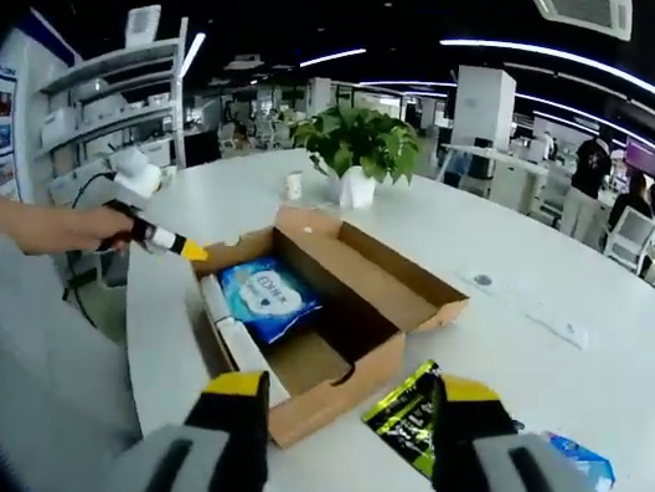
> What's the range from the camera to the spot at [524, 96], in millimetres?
4019 mm
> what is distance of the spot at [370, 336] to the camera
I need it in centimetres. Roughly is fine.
28 cm
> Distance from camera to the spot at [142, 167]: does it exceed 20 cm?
yes
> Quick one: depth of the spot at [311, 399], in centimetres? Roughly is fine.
18 cm
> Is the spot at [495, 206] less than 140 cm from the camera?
yes
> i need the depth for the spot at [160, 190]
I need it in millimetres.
1017 mm
